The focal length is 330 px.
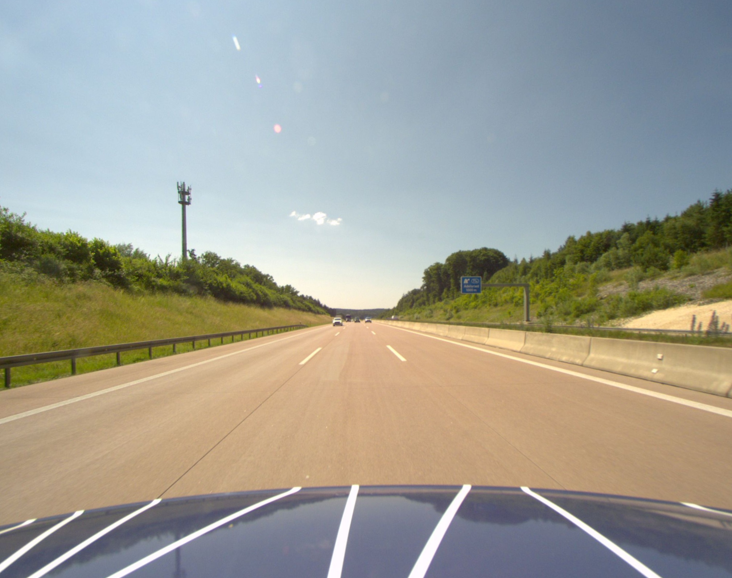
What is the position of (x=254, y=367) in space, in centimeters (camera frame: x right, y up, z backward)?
(-396, -278, -1130)

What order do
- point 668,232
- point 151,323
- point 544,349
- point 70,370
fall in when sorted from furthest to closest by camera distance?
point 668,232, point 151,323, point 70,370, point 544,349

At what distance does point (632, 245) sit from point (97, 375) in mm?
95271

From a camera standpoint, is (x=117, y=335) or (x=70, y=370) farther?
(x=117, y=335)

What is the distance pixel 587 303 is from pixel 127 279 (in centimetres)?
5618

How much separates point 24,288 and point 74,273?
5362 mm

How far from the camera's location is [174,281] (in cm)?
3795

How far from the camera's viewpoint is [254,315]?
158 ft

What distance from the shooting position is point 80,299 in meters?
19.9

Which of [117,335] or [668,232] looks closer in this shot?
[117,335]

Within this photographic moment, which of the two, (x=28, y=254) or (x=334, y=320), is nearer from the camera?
(x=28, y=254)

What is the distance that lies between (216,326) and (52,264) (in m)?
12.3

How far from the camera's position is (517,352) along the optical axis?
504 inches

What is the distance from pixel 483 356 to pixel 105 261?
30.6 metres

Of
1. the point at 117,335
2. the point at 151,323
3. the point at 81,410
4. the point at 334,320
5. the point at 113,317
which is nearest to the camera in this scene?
the point at 81,410

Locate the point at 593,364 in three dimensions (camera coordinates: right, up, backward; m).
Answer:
(6.01, -2.02, -8.82)

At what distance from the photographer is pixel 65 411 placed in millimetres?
6101

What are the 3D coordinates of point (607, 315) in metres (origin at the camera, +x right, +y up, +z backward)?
(29.76, -3.46, -41.69)

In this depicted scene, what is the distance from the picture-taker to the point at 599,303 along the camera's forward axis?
160ft

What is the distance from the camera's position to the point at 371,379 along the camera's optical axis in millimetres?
8415

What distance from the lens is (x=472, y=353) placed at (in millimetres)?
13357

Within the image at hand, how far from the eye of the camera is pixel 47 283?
63.0ft

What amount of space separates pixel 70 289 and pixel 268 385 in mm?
21210
